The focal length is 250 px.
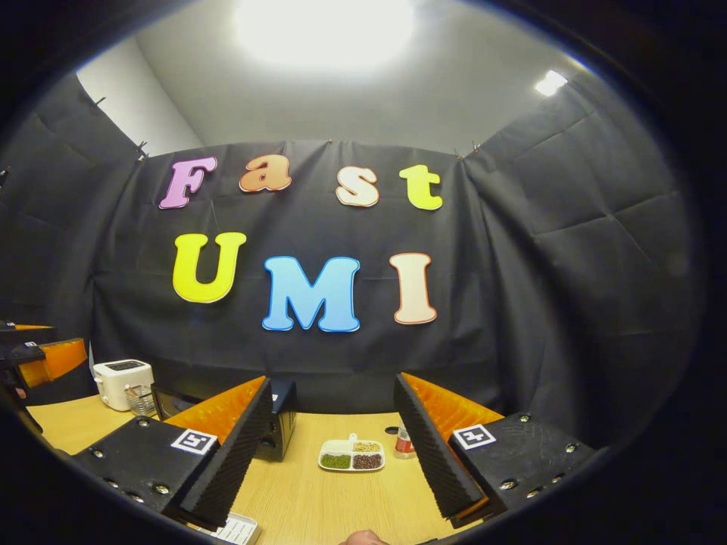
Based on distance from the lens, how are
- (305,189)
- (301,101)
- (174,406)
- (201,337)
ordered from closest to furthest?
(174,406) < (201,337) < (305,189) < (301,101)

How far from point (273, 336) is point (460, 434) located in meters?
0.76

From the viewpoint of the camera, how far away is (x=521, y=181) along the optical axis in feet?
2.49

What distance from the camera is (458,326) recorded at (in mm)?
819

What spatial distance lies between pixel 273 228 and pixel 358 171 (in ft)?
1.47

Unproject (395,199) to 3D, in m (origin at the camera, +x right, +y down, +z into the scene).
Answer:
(0.135, -0.330, 0.936)

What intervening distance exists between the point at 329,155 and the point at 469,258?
0.77 metres

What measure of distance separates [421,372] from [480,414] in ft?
2.48

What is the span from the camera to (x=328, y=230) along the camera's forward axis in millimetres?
853

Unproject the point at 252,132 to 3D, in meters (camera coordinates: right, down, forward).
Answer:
(-1.221, -1.884, 2.195)

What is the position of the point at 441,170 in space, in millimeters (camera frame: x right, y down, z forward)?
(393, -550, 1042)

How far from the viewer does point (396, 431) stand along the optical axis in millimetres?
550

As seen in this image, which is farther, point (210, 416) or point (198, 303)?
point (198, 303)

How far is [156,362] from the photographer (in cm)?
62.0

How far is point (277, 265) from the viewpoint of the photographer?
0.79 meters

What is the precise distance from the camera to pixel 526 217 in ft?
2.42

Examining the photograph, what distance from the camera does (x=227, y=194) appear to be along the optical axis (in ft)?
2.75

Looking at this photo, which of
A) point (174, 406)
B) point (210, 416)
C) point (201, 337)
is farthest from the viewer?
point (201, 337)

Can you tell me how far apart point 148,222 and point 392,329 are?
1.14 meters

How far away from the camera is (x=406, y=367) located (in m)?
0.76

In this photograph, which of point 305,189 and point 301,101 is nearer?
point 305,189

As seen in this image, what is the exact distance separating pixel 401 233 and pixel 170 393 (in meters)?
0.92

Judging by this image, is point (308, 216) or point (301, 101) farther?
point (301, 101)
